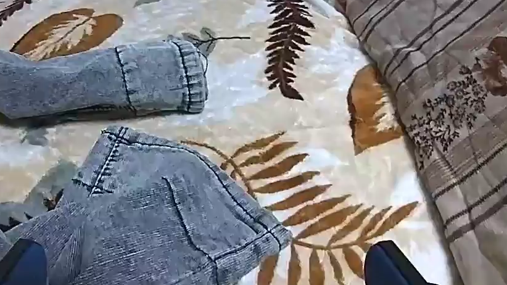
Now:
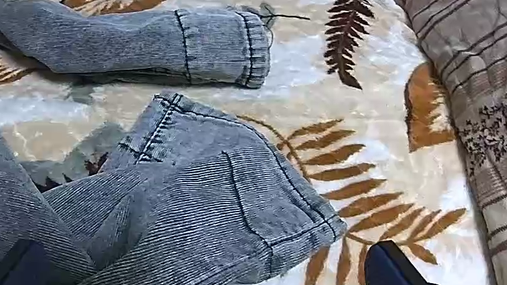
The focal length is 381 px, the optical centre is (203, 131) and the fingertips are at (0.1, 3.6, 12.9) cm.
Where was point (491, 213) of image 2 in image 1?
[444, 203]
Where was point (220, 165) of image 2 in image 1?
[160, 190]
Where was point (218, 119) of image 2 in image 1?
[162, 146]
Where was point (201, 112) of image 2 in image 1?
[146, 142]
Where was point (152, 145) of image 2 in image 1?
[102, 178]
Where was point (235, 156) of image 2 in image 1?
[175, 180]
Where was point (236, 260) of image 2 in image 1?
[181, 276]
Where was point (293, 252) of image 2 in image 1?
[238, 264]
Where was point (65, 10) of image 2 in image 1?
[14, 58]
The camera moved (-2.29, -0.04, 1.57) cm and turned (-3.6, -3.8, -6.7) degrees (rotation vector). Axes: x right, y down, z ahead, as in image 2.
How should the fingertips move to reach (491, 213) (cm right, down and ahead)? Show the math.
Same point in image 1: (444, 203)
Lens distortion: too large to triangulate
Estimated depth ≈ 22.1 cm
Right of the camera ≈ 21.7 cm
Down from the camera ≈ 6.1 cm
Offset = (right, down, depth) - fingertips = (21.7, 6.1, 22.1) - (0.1, 3.6, 12.9) = (21.6, 2.5, 9.2) cm
Would closing now pinch that exact spot? no
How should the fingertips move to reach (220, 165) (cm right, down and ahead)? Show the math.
Same point in image 1: (160, 190)
Lens distortion: small
Corrected for the turn = (160, 190) rotated by (3.6, 3.8, 6.7) degrees = (181, 162)
Parallax in x = 181 - 220 = -39 px
Pixels from centre = 181 - 203 = -22 px
Depth = (focal length × move right - pixels from centre × move ahead) / parallax = (381 × (-2.29) - (-22) × 1.57) / (-39) = (-872.49 - (-34.54)) / (-39) = -837.95 / (-39) = 21.5 cm
Right of the camera = (x - centre x) × depth / focal length = (220 - 203) × 21.5 / 381 = 1.0 cm
Down from the camera = (y - centre y) × depth / focal length = (165 - 131) × 21.5 / 381 = 1.9 cm
Offset = (right, down, depth) - fingertips = (1.0, 1.9, 21.5) - (0.1, 3.6, 12.9) = (0.9, -1.7, 8.6) cm
Would closing now pinch that exact spot? no
